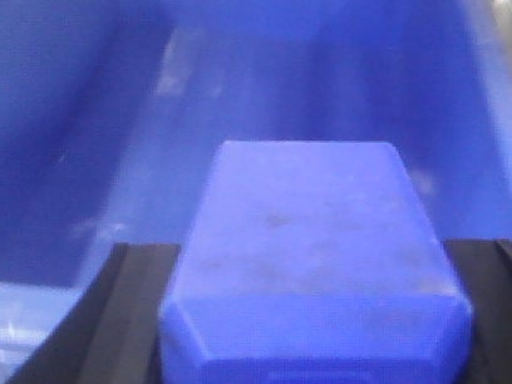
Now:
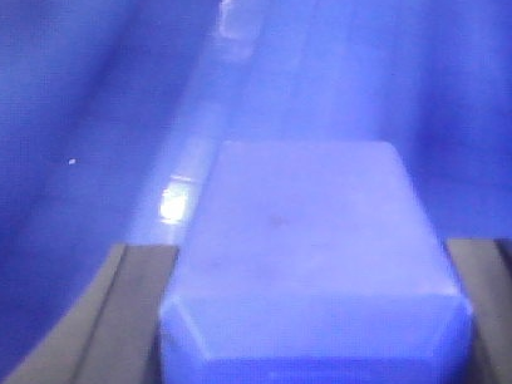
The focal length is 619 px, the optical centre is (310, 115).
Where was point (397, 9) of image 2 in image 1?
[287, 56]
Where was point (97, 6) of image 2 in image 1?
[72, 55]
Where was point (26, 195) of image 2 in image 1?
[28, 177]
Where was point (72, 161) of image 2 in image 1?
[57, 159]
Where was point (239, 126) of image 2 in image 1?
[175, 133]
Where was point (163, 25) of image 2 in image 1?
[118, 72]
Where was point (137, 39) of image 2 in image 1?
[99, 82]
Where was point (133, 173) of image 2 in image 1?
[101, 165]
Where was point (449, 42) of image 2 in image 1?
[324, 75]
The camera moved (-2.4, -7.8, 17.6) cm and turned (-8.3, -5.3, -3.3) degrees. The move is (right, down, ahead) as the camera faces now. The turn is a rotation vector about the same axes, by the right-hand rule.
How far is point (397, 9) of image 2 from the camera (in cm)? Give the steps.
In image 1: (287, 56)
Lens distortion: small
Corrected for the turn = (287, 56) rotated by (8.3, 5.3, 3.3) degrees = (351, -36)
Disparity in x = 351 - 397 = -46 px
Pixels from centre = 351 - 310 = 41 px
Depth = (focal length × move right - pixels from centre × move ahead) / disparity = (619 × (-2.4) - 41 × 17.6) / (-46) = (-1485.6 - 721.6) / (-46) = -2207.2 / (-46) = 48.0 cm
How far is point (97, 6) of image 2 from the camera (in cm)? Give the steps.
In image 1: (72, 55)
Lens distortion: small
Corrected for the turn = (72, 55) rotated by (8.3, 5.3, 3.3) degrees = (137, -46)
Disparity in y = -46 - 6 = -52 px
Pixels from centre = -46 - 115 = -161 px
Depth = (focal length × move down - pixels from centre × move ahead) / disparity = (619 × (-7.8) - (-161) × 17.6) / (-52) = (-4828.2 - (-2833.6)) / (-52) = -1994.6 / (-52) = 38.4 cm
